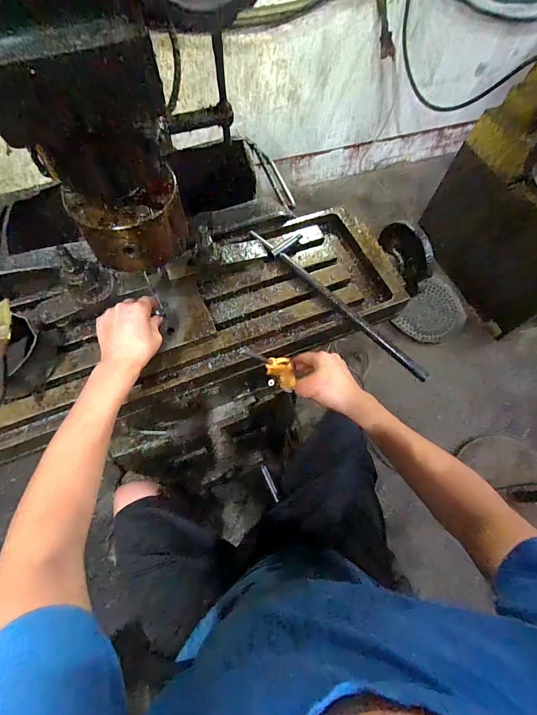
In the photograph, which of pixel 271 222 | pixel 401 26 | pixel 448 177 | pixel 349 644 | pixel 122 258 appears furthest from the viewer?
pixel 448 177

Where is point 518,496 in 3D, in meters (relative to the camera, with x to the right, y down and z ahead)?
(0.909, 0.506, 1.221)

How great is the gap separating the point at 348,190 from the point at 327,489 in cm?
198.9

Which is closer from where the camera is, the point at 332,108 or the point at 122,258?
the point at 122,258

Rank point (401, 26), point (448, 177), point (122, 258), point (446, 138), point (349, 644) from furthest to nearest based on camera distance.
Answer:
1. point (446, 138)
2. point (448, 177)
3. point (401, 26)
4. point (122, 258)
5. point (349, 644)

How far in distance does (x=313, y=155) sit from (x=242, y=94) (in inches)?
21.17

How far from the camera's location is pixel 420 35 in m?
1.505

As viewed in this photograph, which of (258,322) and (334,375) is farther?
(258,322)

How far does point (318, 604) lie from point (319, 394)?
23.9cm

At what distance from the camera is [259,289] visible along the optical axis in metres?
0.575

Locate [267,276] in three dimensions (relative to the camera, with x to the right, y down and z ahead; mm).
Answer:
(-2, -141, 583)

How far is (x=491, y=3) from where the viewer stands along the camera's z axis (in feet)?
4.735

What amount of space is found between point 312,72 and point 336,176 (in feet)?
1.961

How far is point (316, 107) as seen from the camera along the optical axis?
160.3 cm

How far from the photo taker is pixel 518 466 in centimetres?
140.2

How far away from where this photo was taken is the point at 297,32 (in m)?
1.302

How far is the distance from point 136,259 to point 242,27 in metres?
1.364

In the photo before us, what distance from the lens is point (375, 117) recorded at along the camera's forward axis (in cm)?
170.8

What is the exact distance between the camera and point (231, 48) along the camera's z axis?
4.187 ft

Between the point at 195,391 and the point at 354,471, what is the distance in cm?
33.3

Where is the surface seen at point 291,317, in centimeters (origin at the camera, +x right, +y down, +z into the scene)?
(3.7, -6.6, 55.0)

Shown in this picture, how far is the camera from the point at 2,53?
20.6 cm

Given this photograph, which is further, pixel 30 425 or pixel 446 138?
pixel 446 138
